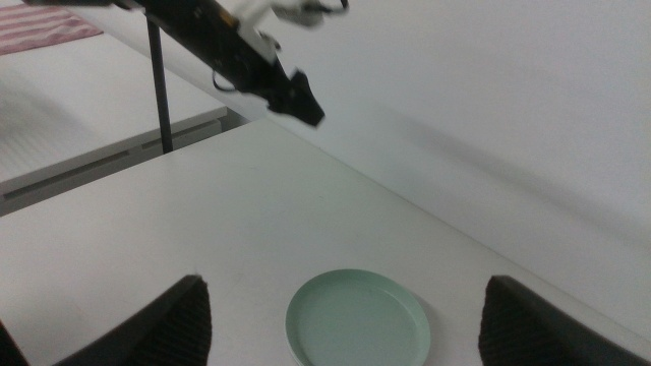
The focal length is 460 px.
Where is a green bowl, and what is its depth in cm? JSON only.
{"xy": [359, 317], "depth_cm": 60.9}
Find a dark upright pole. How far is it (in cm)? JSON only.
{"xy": [158, 86], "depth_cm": 82.8}
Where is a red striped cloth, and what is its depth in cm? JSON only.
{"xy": [46, 28], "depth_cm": 133.8}
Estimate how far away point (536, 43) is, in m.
0.564
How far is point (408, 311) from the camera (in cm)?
62.0
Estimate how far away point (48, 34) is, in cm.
131.0
